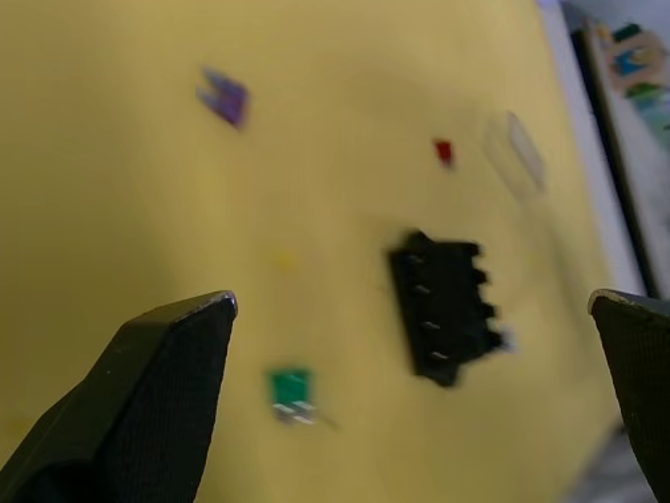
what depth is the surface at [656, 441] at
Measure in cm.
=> about 7.6 centimeters
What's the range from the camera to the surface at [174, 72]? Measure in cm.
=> about 19.2 centimeters
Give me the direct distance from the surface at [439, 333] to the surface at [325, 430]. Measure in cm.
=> about 7.7 centimeters
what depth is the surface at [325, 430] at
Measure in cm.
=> about 20.8 centimeters
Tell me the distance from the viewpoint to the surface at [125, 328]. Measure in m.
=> about 0.077 meters
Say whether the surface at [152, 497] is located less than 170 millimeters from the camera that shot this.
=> yes
